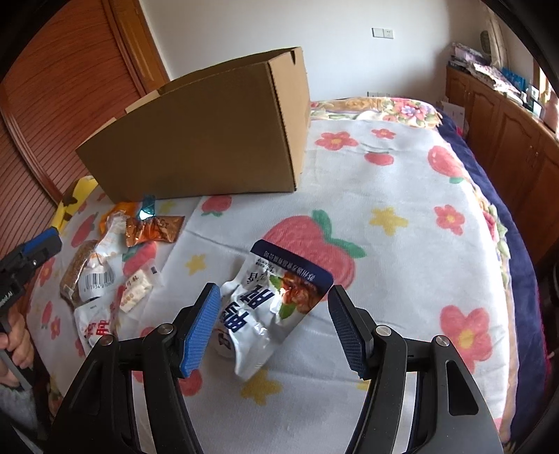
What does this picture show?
A gripper is poised over a shiny packet on a table with a strawberry-and-flower patterned cloth, with a large cardboard box and several small wrapped items nearby.

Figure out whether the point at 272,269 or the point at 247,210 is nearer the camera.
The point at 272,269.

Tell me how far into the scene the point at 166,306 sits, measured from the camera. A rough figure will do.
0.15 m.

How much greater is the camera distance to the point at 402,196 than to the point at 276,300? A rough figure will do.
0.05 m.

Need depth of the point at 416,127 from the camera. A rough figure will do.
0.24 m.

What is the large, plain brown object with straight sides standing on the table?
It is a cardboard box.

